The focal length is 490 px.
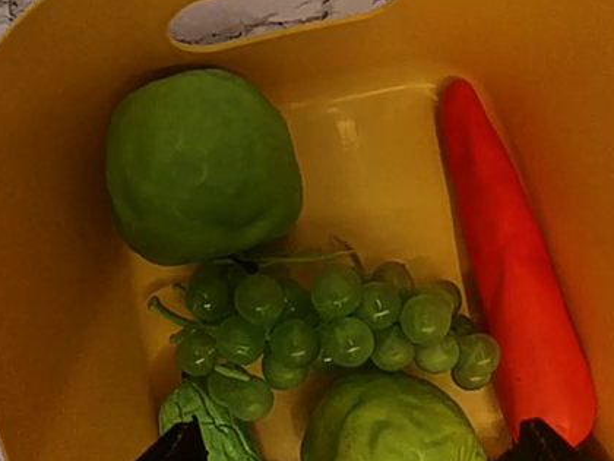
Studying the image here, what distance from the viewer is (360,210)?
8.80 inches

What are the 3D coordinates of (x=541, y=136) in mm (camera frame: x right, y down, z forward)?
(98, -38, 187)

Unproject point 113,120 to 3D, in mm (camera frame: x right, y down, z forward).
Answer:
(-70, -38, 165)

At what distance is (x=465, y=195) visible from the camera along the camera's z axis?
0.680 feet

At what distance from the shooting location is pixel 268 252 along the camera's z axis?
8.06 inches

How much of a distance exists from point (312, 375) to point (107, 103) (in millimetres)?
146

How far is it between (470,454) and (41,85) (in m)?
0.201

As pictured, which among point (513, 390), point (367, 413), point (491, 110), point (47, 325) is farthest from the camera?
point (491, 110)

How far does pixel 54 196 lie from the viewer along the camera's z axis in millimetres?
160

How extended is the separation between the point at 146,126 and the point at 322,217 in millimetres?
95

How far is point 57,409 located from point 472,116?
0.201 m

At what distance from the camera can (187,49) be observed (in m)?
0.167

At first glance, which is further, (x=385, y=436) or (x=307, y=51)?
(x=307, y=51)

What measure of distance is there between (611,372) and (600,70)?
0.402ft

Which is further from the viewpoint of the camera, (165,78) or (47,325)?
(165,78)

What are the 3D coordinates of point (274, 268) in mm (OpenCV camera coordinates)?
(-13, 15, 191)

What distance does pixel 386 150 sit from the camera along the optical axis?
223 millimetres

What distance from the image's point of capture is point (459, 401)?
21.9 cm

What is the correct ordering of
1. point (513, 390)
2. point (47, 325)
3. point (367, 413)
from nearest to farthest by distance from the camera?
point (47, 325), point (367, 413), point (513, 390)

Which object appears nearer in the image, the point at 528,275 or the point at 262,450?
the point at 528,275

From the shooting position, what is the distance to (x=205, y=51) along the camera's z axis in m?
0.171

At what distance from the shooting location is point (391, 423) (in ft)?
0.543

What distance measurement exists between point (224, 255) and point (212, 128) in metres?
0.044
